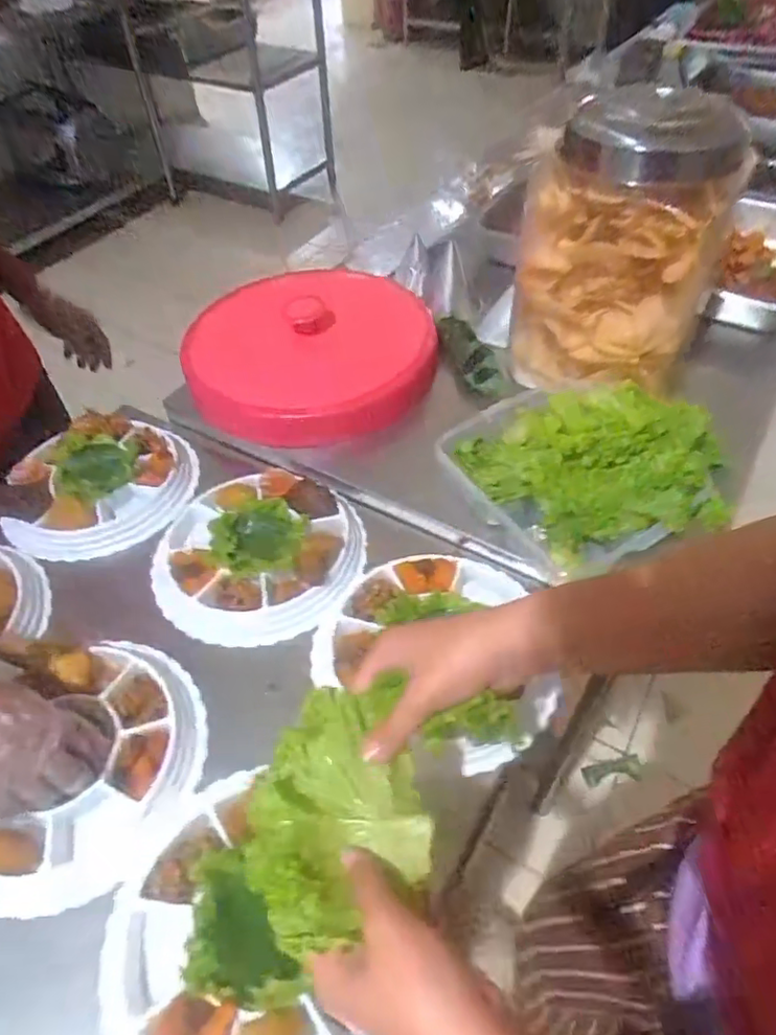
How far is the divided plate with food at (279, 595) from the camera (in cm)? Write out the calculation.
Edge pixels: (151, 562), (366, 562)
Actual size ~ 23.3 cm
Size in pixels = 366 - 151 = 215 px
Focal length ~ 630 px
Depth = focal length * actual size / size in pixels = 630 * 23.3 / 215 = 68.3 cm
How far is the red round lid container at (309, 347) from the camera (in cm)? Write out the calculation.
Edge pixels: (180, 358), (438, 358)
Actual size ~ 35.3 cm
Size in pixels = 438 - 180 = 258 px
Depth = focal length * actual size / size in pixels = 630 * 35.3 / 258 = 86.2 cm
